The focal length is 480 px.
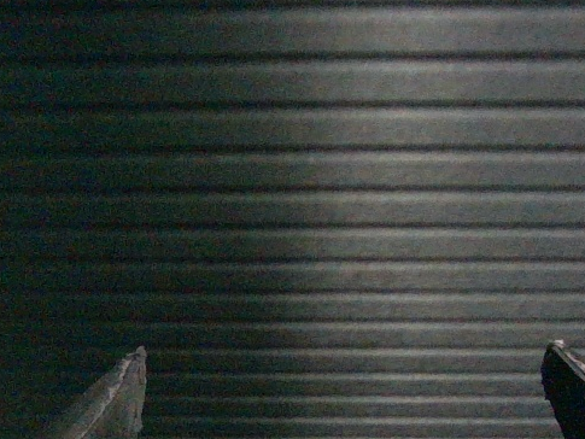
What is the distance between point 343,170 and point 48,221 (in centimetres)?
17.3

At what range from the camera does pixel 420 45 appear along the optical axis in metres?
0.243

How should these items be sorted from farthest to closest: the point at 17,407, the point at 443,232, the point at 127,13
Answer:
1. the point at 17,407
2. the point at 443,232
3. the point at 127,13

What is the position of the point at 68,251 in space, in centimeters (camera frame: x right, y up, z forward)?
(-13.5, -1.9, 29.1)

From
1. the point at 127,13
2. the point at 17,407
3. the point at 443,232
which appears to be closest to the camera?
the point at 127,13

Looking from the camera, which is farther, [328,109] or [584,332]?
[584,332]

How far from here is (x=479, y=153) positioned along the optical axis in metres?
0.265

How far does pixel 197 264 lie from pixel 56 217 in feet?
0.280

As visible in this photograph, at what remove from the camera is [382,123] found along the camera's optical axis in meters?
0.259

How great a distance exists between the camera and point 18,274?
0.297m

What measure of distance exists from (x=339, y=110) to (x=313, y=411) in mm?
225

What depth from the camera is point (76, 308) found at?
296mm

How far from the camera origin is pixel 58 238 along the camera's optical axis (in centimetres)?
28.8

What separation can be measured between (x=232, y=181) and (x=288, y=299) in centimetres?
8.6

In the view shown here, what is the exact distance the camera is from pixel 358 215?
283 millimetres

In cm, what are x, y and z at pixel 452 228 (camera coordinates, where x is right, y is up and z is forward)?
(9.5, -0.6, 28.7)

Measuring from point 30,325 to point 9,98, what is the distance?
5.65 inches

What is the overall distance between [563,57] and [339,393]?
0.825 feet

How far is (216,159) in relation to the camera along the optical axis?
0.267 m

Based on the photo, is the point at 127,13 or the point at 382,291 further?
the point at 382,291

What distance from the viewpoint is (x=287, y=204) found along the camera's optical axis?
278 millimetres

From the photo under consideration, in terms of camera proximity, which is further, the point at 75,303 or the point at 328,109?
the point at 75,303

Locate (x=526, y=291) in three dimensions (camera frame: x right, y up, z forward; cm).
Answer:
(14.7, -4.5, 30.1)
